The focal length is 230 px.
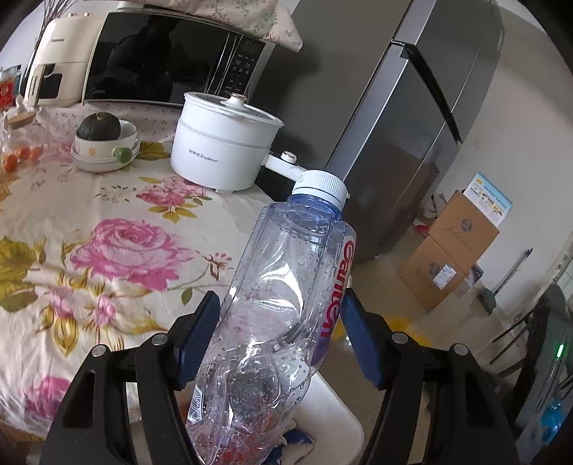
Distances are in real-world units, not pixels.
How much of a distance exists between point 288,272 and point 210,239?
0.257 metres

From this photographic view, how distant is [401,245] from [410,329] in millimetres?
844

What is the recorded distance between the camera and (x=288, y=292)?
10.8cm

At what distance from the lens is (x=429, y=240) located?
3.382 ft

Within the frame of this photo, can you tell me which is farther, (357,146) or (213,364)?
(357,146)

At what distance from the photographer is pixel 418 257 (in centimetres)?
108.0

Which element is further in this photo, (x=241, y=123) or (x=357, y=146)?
(x=357, y=146)

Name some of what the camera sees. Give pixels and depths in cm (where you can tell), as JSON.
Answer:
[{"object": "black-fronted microwave oven", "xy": [168, 59]}, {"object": "straight side handle", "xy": [284, 167], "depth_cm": 47.5}, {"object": "red-lettered label", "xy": [338, 292], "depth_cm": 10.8}, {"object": "dark green squash", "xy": [99, 127]}]

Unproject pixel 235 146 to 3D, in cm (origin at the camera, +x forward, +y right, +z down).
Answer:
(39.5, -9.5, -16.3)

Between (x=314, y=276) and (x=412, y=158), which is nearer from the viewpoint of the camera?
(x=314, y=276)

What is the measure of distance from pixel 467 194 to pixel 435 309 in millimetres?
685

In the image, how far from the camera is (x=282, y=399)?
95mm

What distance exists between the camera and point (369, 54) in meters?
0.415

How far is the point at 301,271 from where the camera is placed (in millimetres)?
111

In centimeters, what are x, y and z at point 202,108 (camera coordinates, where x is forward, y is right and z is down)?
(34.7, -15.3, -22.8)

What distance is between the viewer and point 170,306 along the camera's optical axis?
0.721 feet

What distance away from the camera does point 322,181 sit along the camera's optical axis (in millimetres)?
138

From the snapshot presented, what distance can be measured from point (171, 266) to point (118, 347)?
132 millimetres
